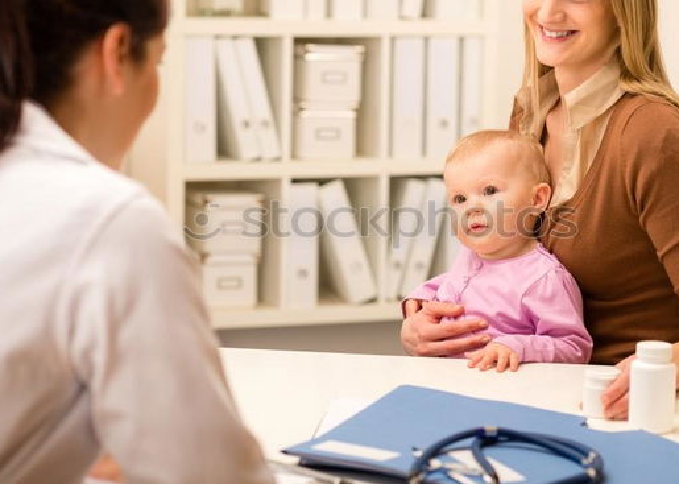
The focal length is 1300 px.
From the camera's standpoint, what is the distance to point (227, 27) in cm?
348

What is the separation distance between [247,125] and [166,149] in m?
0.23

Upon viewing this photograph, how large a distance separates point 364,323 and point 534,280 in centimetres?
208

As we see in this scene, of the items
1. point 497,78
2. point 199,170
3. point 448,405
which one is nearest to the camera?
point 448,405

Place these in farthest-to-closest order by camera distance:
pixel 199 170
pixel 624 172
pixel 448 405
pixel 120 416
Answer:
pixel 199 170
pixel 624 172
pixel 448 405
pixel 120 416

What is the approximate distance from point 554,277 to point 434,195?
1733mm

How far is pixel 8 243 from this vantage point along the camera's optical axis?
1.10 meters

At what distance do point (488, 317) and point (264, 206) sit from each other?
166cm

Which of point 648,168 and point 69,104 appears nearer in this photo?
point 69,104

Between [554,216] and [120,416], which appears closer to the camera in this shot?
[120,416]

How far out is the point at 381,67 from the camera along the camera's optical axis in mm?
3619

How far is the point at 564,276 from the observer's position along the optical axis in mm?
2088

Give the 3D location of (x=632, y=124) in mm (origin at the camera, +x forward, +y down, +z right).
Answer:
(2025, -184, 460)

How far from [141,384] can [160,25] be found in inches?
15.3

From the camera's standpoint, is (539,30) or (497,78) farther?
(497,78)

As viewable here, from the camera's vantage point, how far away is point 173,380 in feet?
3.63

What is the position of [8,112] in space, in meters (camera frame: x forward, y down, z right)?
(1.16, -0.11, -0.29)

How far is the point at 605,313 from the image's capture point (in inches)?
83.5

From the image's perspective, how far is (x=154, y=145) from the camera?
380cm

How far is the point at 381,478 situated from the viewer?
1474 millimetres

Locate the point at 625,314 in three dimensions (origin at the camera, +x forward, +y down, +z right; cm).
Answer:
(210, 12, 47)

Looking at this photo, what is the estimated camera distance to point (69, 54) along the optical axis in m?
1.23

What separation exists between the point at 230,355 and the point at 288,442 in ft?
1.41
